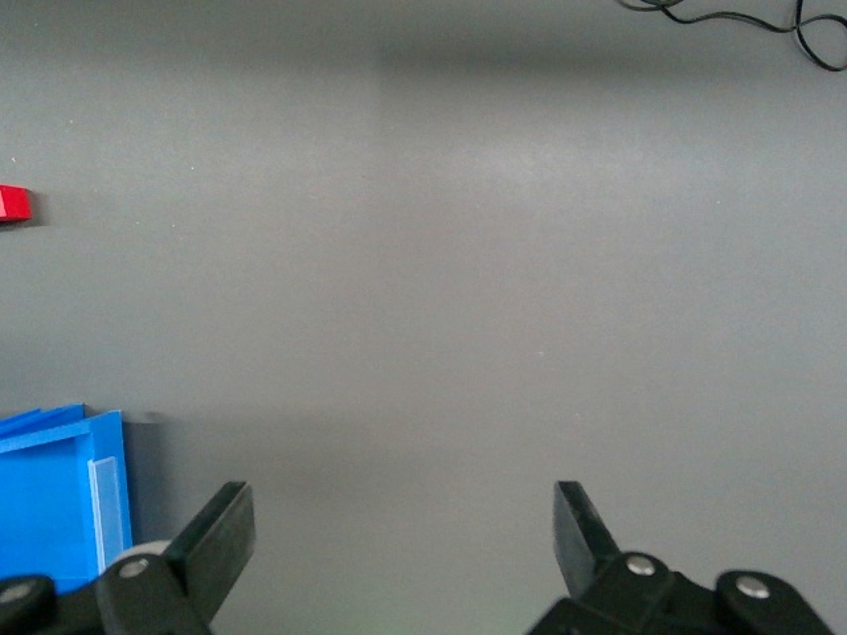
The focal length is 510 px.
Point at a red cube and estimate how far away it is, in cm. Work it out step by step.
Position in the image: (13, 197)
Edges: (15, 187), (15, 220)
Size in pixels = 220 − 187 = 33 px
Actual size ≈ 3.7 cm
Distance from the camera = focal length × actual size / size in pixels = 510 × 3.7 / 33 = 57.2 cm
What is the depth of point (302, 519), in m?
0.632
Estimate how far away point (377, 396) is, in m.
0.611
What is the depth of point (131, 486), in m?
0.633
